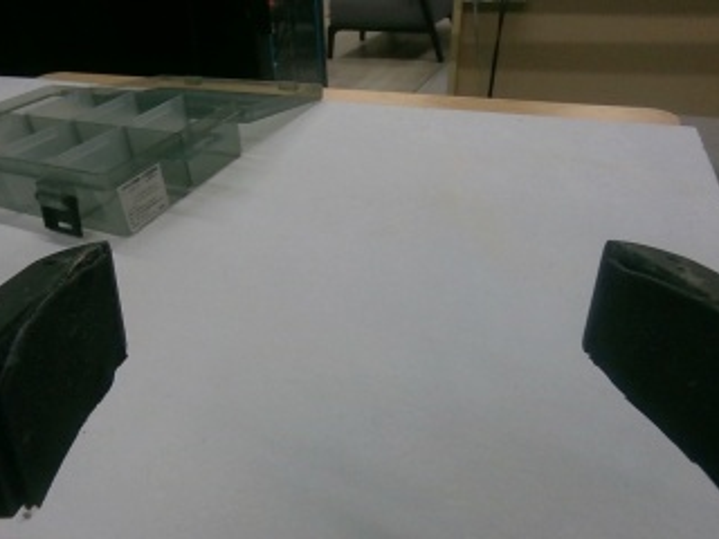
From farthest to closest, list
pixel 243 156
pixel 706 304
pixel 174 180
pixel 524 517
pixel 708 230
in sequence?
pixel 243 156 → pixel 174 180 → pixel 708 230 → pixel 524 517 → pixel 706 304

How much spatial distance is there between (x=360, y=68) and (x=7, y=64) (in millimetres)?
2365

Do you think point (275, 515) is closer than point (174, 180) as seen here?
Yes

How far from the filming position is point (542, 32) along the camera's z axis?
51.98 inches

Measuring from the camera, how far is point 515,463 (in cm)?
15.6

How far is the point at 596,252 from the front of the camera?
245 mm

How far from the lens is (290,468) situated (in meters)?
0.156

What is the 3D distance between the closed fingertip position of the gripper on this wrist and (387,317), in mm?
101

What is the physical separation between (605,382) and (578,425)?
0.94 inches

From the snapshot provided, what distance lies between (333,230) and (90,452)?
160 mm

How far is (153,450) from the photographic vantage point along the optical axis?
6.33 inches

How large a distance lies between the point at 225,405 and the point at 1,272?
0.165 metres

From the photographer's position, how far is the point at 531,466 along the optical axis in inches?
6.14

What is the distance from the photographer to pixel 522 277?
233 millimetres

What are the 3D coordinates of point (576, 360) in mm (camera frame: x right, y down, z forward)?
(81, 34, 191)

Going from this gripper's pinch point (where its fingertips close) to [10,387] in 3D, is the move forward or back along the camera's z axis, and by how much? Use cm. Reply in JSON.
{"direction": "back", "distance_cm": 5.5}

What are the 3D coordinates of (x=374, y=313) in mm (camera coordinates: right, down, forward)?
(6, 19, 215)

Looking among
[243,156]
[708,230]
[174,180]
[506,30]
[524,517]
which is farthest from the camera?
[506,30]

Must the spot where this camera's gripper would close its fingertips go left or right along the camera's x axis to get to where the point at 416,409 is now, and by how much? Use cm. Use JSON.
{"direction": "right", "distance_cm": 2.1}

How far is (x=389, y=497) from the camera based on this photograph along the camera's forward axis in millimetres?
147

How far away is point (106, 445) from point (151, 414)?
0.058 feet

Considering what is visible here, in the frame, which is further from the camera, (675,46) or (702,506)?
(675,46)

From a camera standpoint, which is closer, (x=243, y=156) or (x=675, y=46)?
(x=243, y=156)

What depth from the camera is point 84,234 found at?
0.272 metres

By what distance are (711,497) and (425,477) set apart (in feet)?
0.264

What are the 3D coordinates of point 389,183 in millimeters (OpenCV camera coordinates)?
(19, -55, 316)

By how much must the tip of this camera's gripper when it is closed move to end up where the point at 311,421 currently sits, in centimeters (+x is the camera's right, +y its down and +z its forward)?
(-1.6, 4.7, 5.7)
